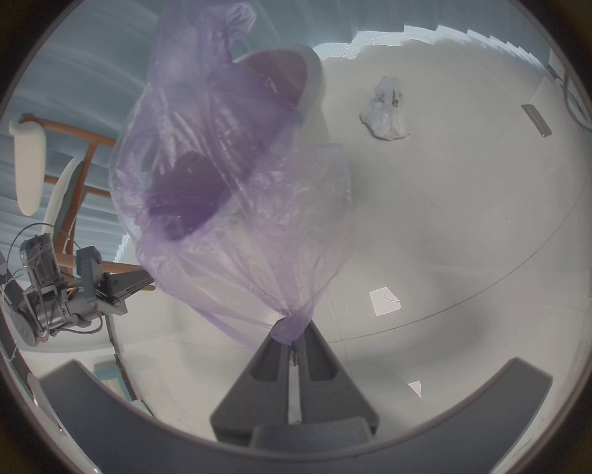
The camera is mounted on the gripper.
Q1. Camera-to-point (x=372, y=261) range?
A1. 25.7 cm

Q2. What distance separates point (x=350, y=216) from the camera?
A2. 26.3 cm

Q3. In terms of distance from the camera, does point (x=321, y=314) exceed point (x=387, y=311)? (Y/N)
A3. Y

